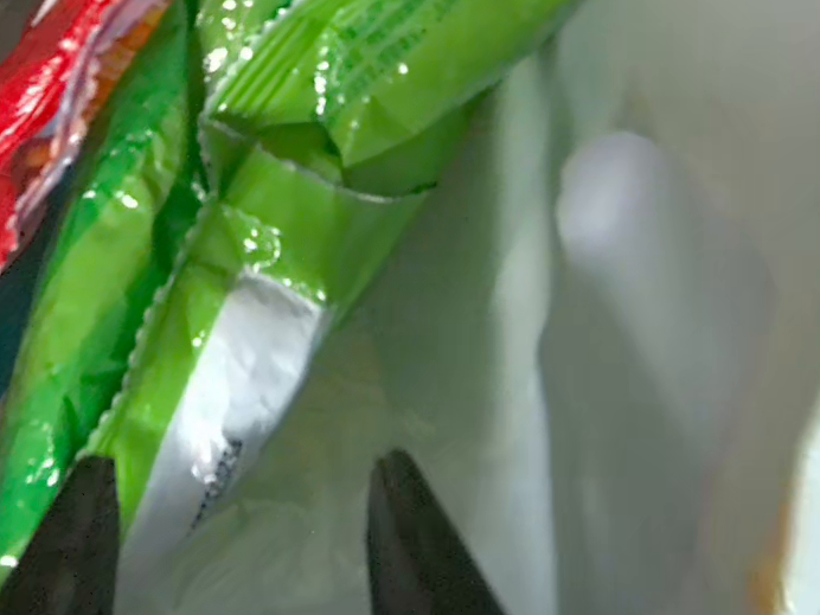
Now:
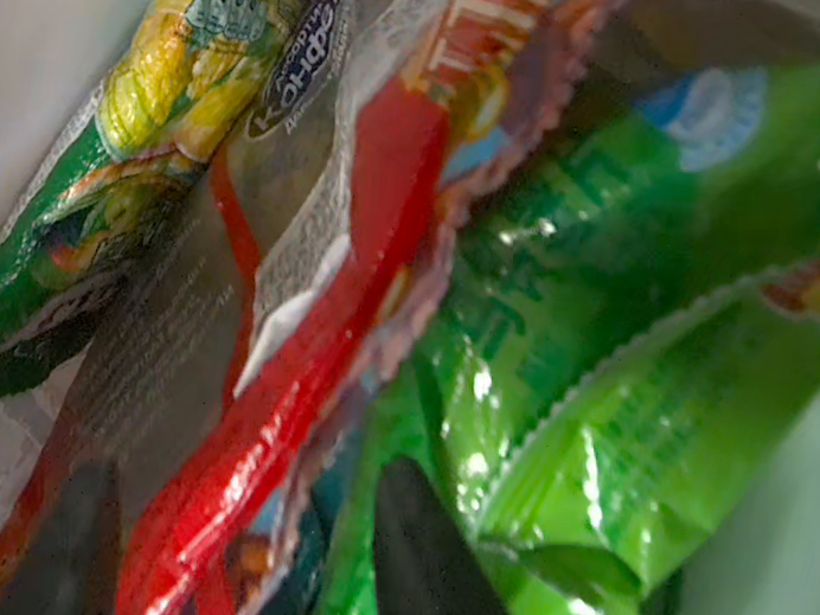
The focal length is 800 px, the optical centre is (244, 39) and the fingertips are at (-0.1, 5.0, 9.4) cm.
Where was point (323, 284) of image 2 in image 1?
out of view
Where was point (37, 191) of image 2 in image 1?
out of view
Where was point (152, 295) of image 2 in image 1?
out of view
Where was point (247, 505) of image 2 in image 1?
[38, 116]
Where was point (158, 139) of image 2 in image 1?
out of view
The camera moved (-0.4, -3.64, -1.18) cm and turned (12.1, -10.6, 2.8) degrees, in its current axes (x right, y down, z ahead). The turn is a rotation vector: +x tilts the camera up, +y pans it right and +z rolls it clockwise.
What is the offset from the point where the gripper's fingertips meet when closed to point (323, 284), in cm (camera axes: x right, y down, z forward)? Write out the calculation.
In image 1: out of view, so can't triangulate
Estimated depth ≈ 13.0 cm
Right of the camera ≈ 1.3 cm
Down from the camera ≈ 3.7 cm
Offset = (right, down, depth) - fingertips = (1.3, 3.7, 13.0) - (-0.1, 5.0, 9.4) = (1.4, -1.3, 3.6) cm
Between the fingers? no
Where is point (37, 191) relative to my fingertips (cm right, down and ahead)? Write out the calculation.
In image 1: out of view, so can't triangulate
Estimated depth ≈ 21.5 cm
Right of the camera ≈ -5.6 cm
Down from the camera ≈ 3.8 cm
Offset = (right, down, depth) - fingertips = (-5.6, 3.8, 21.5) - (-0.1, 5.0, 9.4) = (-5.5, -1.2, 12.1) cm
Between the fingers? no
